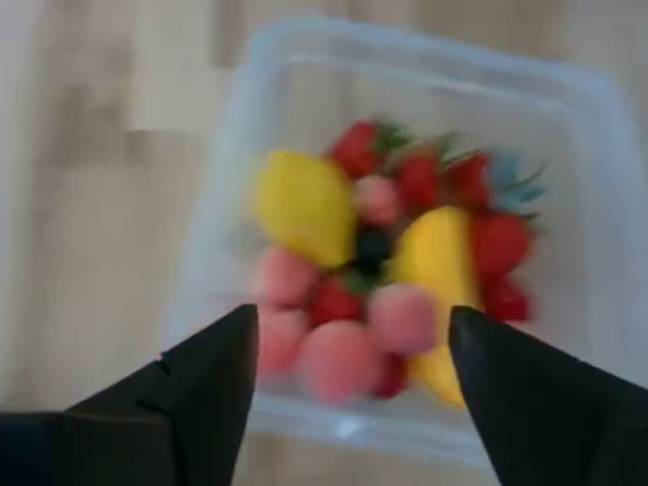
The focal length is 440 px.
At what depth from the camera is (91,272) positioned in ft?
0.689

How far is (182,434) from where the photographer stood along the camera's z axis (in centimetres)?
6.1

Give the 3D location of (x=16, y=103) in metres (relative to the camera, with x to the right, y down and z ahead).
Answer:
(-0.172, -0.078, 0.239)

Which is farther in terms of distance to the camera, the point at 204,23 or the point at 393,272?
the point at 204,23

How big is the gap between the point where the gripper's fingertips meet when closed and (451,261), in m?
0.101

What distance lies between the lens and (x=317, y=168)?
205 millimetres

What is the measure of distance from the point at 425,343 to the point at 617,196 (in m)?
0.175

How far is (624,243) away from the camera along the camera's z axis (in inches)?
9.96

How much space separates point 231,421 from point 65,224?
181 mm

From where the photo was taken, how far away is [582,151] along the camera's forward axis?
274 mm

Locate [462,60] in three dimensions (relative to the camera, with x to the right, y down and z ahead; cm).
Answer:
(9.2, -12.1, 29.1)

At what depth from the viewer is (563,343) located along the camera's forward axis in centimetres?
22.7

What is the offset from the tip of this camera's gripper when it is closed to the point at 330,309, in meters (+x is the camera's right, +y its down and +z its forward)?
(-0.005, 0.009, 0.078)

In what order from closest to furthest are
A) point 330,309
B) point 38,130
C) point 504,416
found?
point 504,416 → point 330,309 → point 38,130

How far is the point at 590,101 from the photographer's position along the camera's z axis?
29.0cm

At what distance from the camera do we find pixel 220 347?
79 mm

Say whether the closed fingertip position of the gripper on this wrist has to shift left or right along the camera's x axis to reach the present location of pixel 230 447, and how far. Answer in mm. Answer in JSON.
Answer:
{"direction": "left", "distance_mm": 26}

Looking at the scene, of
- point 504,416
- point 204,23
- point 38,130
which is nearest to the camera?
point 504,416

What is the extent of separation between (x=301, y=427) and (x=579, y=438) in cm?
15.3

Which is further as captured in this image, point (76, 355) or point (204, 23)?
point (204, 23)

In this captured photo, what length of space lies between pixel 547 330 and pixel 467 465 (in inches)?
3.19

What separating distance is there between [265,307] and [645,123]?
0.277 m

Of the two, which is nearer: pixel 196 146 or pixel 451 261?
pixel 451 261

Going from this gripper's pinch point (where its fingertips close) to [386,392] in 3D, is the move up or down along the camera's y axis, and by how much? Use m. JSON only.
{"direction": "down", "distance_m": 0.041}

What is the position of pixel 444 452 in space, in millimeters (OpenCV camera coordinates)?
(55, 96, 200)

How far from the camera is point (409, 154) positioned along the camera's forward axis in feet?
0.724

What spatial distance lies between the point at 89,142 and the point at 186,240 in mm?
81
